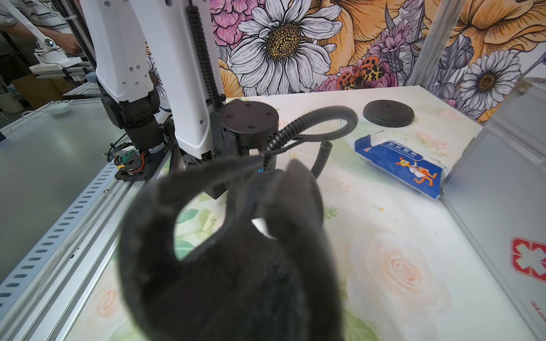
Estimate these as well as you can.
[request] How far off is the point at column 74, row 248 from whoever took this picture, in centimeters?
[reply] 27.7 cm
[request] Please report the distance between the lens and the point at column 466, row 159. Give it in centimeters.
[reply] 25.1 cm
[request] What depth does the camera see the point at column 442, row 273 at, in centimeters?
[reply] 22.7 cm
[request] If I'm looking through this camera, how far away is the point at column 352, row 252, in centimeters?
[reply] 25.2 cm
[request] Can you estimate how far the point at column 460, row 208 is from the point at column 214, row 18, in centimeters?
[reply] 66.8 cm
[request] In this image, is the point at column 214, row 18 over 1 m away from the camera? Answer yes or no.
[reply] No
